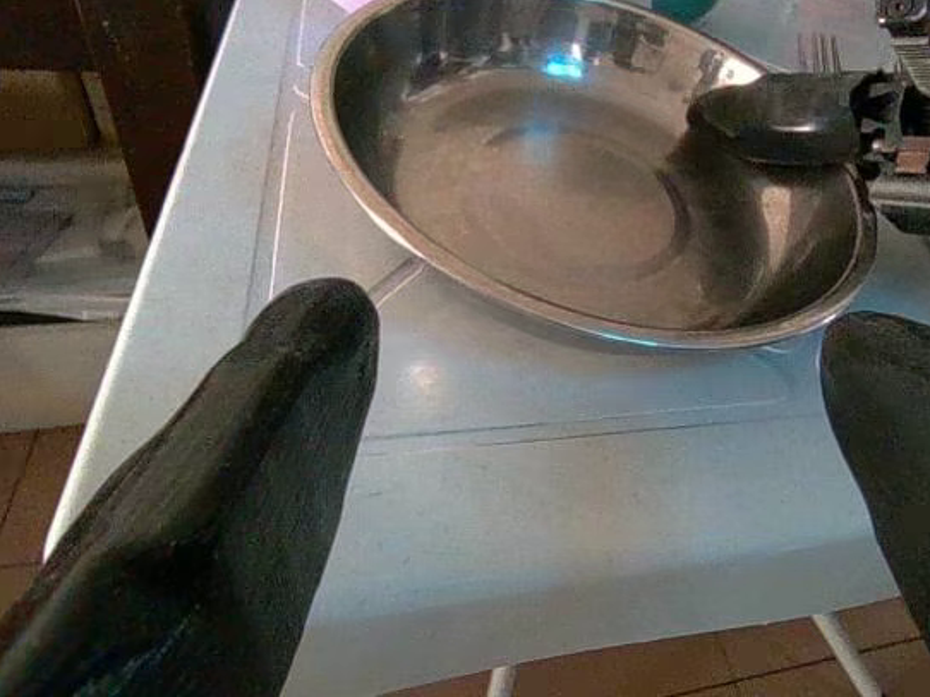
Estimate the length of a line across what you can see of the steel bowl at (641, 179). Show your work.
True span ≈ 15.0 cm
Edges: (313, 79), (874, 250)
Span in the image = √((874 - 313)² + (250 - 79)²) = 586 px
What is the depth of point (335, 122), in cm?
16.5
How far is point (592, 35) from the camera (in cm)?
26.5
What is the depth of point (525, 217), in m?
0.22
